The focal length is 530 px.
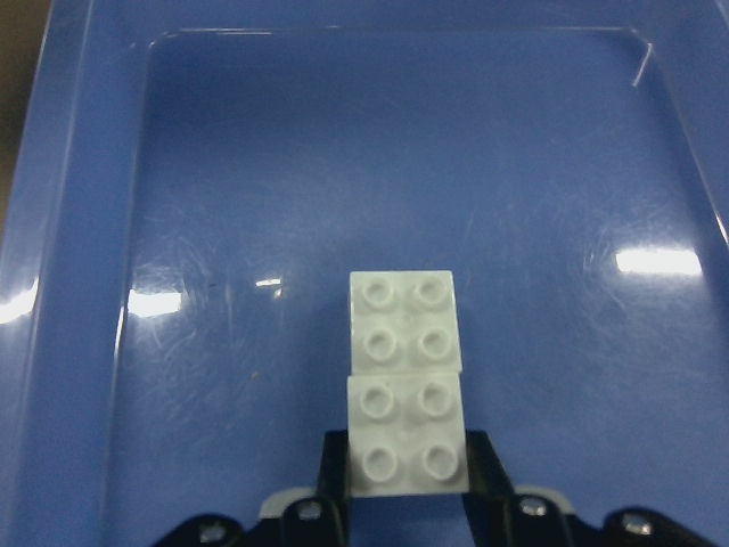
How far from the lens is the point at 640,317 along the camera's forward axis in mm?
183

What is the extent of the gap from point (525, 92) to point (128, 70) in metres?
0.158

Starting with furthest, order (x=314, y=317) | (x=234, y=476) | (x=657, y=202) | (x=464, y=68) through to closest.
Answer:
(x=464, y=68), (x=657, y=202), (x=314, y=317), (x=234, y=476)

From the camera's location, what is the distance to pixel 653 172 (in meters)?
0.207

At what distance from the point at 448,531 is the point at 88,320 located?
0.125 metres

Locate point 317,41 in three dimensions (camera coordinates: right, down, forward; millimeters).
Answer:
(-21, -98, 224)

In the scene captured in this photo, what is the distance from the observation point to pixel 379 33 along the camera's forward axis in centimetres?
22.8

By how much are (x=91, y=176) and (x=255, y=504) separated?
117 mm

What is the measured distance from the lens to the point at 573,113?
0.711ft

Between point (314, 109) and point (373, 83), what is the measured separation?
0.090 ft

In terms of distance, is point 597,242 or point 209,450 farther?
point 597,242

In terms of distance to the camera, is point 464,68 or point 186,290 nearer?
point 186,290

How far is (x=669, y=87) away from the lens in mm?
223

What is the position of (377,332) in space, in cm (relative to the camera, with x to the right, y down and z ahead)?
(0.3, 1.7, 15.3)

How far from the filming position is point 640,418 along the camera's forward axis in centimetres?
17.0

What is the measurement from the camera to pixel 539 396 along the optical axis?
171 millimetres

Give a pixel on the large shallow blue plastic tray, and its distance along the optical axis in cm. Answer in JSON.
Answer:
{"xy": [206, 149], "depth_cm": 20.1}

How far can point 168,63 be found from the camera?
21.5 centimetres
